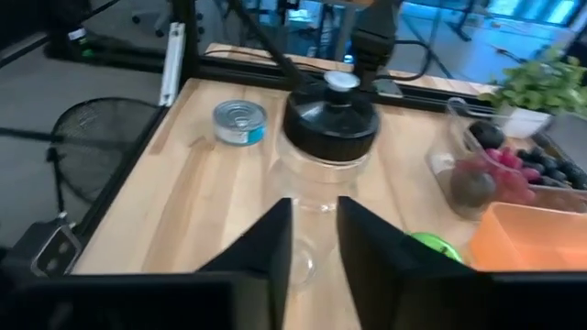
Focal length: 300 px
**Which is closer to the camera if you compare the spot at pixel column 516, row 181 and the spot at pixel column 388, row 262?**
The spot at pixel column 388, row 262 is closest.

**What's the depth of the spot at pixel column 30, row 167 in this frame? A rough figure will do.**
Maybe 143 cm.

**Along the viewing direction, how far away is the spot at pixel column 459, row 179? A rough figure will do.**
It's roughly 43 cm from the lens.

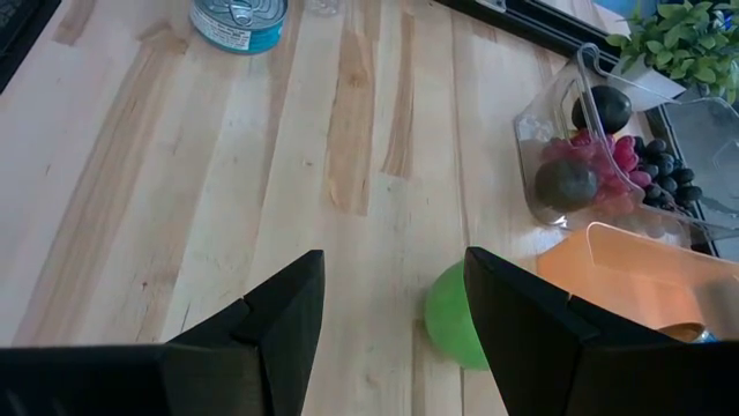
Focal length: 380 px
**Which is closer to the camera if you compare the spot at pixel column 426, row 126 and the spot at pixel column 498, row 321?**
The spot at pixel column 498, row 321 is closest.

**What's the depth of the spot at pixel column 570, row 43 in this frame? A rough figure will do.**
Maybe 54 cm.

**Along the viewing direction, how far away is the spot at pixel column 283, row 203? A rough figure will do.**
It's roughly 30 cm from the lens.

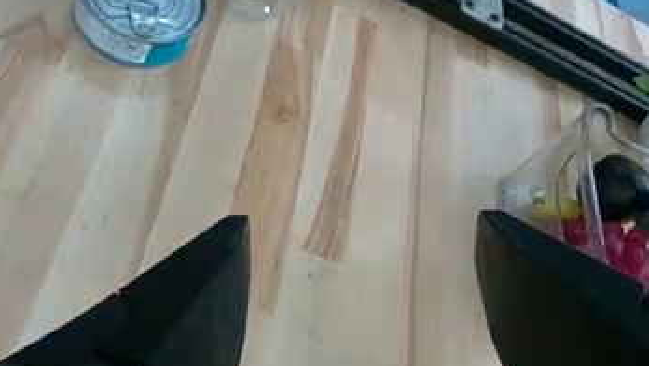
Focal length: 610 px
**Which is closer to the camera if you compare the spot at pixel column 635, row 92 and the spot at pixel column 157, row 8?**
The spot at pixel column 157, row 8 is closest.

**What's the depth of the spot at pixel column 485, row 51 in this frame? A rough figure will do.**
Maybe 60 cm.

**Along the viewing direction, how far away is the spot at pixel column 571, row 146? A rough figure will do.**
It's roughly 45 cm from the lens.

